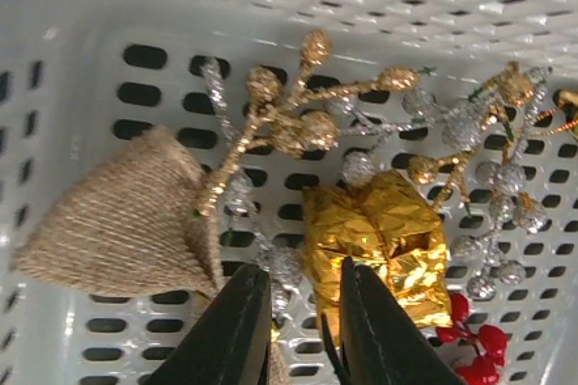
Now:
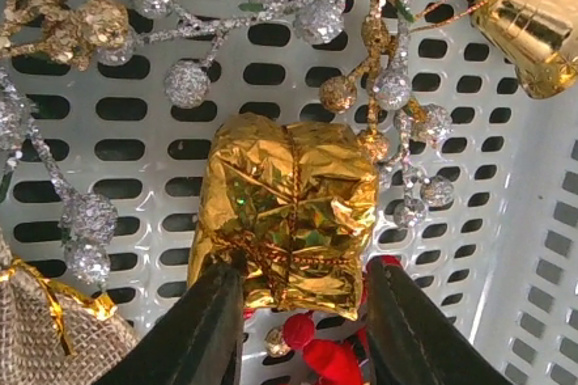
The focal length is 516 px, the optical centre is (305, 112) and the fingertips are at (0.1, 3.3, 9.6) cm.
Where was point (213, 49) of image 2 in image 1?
[379, 144]
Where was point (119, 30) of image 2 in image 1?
[332, 136]
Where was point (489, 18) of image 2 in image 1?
out of view
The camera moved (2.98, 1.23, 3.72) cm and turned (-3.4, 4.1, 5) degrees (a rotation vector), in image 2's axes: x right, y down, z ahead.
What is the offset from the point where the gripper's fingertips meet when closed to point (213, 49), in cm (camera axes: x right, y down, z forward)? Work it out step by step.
Same point in image 1: (379, 144)
Lens distortion: small
Corrected for the turn = (379, 144) rotated by (3.4, -4.1, -5) degrees = (343, 108)
Disparity in x = 343 - 213 = 130 px
Pixels from centre = 343 - 305 = 38 px
Depth = (focal length * move right - pixels from centre * move ahead) / disparity = (516 * 2.98 - 38 * 3.72) / 130 = (1537.68 - 141.36) / 130 = 1396.32 / 130 = 10.7 cm
Right of the camera = (x - centre x) * depth / focal length = (213 - 305) * 10.7 / 516 = -1.9 cm
Down from the camera = (y - centre y) * depth / focal length = (49 - 112) * 10.7 / 516 = -1.3 cm
From the fingertips = (right, down, depth) - fingertips = (-1.9, -1.3, 10.7) - (0.1, 3.3, 9.6) = (-2.0, -4.6, 1.1) cm
Is that point where the fingertips would close? no
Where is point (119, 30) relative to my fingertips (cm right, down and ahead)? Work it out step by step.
Same point in image 1: (332, 136)
Lens distortion: small
Corrected for the turn = (332, 136) rotated by (3.4, -4.1, -5) degrees = (296, 105)
Disparity in x = 296 - 119 = 177 px
Pixels from centre = 296 - 305 = -9 px
Depth = (focal length * move right - pixels from centre * move ahead) / disparity = (516 * 2.98 - (-9) * 3.72) / 177 = (1537.68 - (-33.48)) / 177 = 1571.16 / 177 = 8.9 cm
Right of the camera = (x - centre x) * depth / focal length = (119 - 305) * 8.9 / 516 = -3.2 cm
Down from the camera = (y - centre y) * depth / focal length = (30 - 112) * 8.9 / 516 = -1.4 cm
From the fingertips = (right, down, depth) - fingertips = (-3.2, -1.4, 8.9) - (0.1, 3.3, 9.6) = (-3.3, -4.7, -0.7) cm
Is that point where the fingertips would close? no
